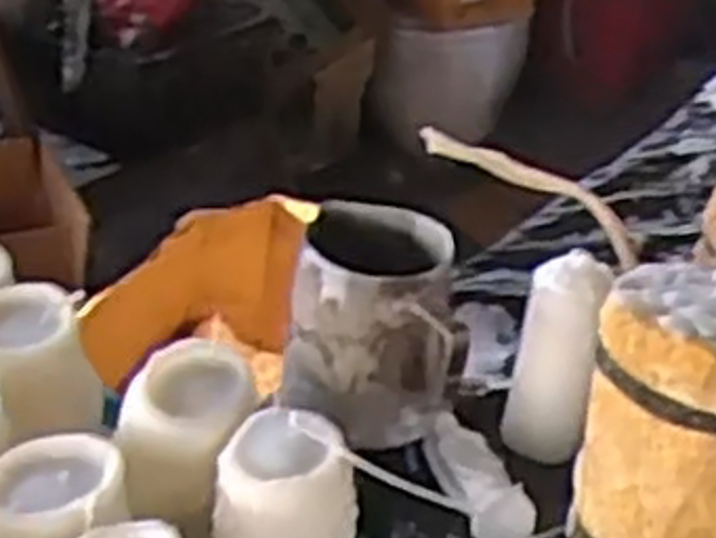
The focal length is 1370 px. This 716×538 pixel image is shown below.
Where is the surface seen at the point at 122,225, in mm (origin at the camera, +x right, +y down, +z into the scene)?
(-347, -63, 2035)

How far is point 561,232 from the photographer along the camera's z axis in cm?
95.2

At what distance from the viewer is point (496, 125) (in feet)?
8.45

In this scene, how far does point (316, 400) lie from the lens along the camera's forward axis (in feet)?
2.38

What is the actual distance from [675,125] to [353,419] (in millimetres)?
504

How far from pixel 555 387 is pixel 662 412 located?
14.7cm

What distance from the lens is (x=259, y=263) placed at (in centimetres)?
135.6

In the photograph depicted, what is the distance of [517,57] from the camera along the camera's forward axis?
2561mm

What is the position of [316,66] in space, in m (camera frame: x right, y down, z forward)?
(-0.068, -0.327, 2.235)

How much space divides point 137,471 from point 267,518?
0.08 metres

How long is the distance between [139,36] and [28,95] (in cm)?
19.0

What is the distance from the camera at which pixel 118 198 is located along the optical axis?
2.03 m

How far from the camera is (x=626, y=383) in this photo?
603 mm

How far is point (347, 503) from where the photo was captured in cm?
64.9

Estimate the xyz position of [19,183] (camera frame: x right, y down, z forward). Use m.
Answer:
(-0.434, -0.109, 1.772)

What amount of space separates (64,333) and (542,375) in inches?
10.15

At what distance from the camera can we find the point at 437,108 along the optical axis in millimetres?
2462
